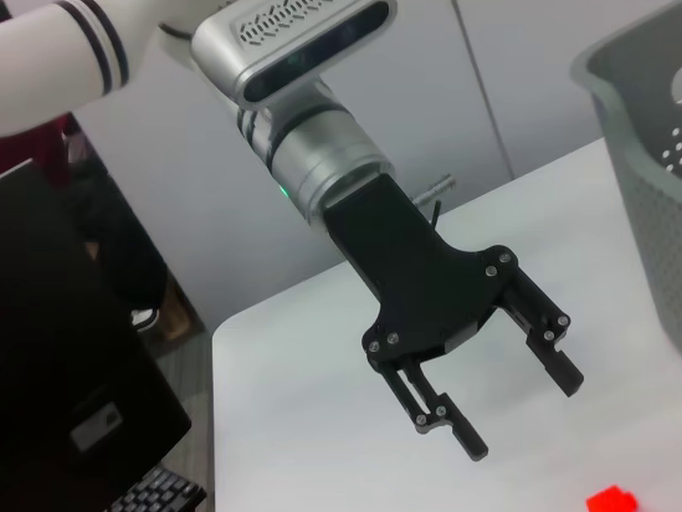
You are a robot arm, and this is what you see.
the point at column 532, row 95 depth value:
31.0 in
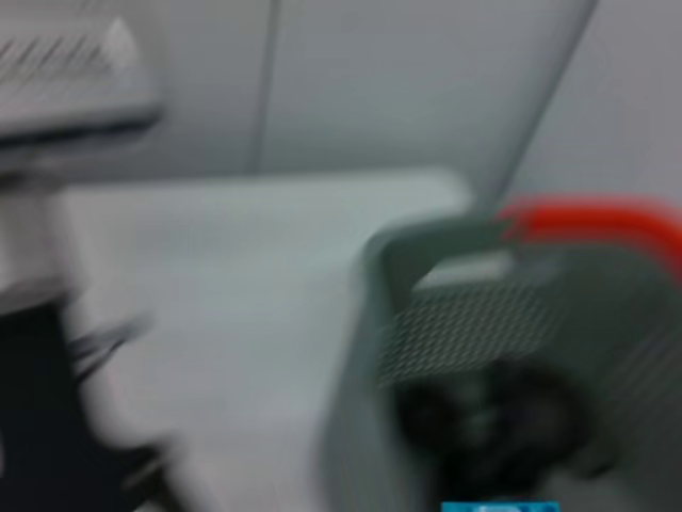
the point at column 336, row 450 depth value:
17.4 in
